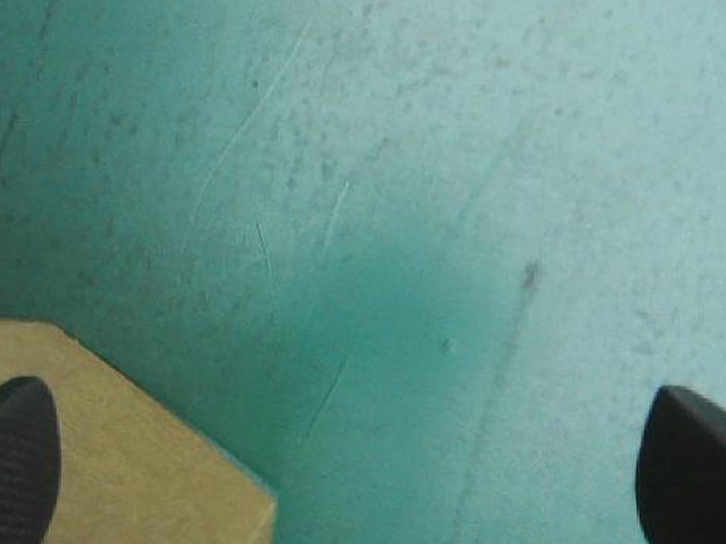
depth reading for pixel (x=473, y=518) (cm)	27.8
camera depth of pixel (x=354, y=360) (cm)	27.6
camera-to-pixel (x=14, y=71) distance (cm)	27.5
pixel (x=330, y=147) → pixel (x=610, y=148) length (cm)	9.6
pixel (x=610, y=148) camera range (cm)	26.9
